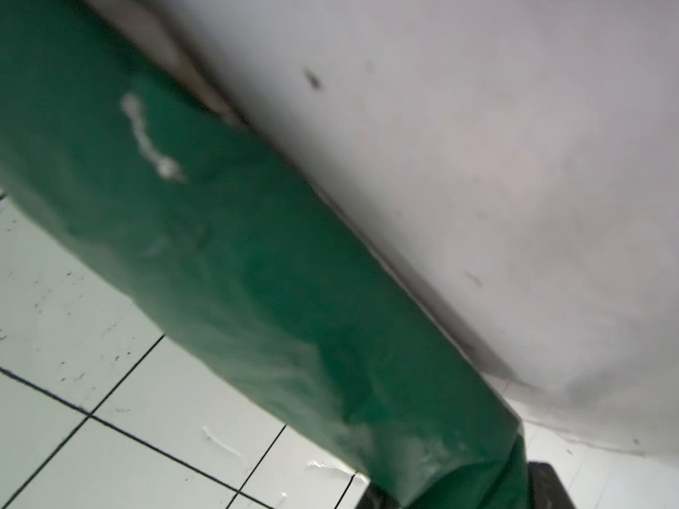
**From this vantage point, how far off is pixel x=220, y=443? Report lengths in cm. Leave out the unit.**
22.8

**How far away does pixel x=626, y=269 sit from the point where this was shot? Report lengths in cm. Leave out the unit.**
3.3

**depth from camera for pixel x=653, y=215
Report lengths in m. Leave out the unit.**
0.028

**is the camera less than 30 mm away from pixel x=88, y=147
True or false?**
false

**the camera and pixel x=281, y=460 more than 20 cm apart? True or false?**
true

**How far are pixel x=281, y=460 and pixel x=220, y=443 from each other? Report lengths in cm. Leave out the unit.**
3.6

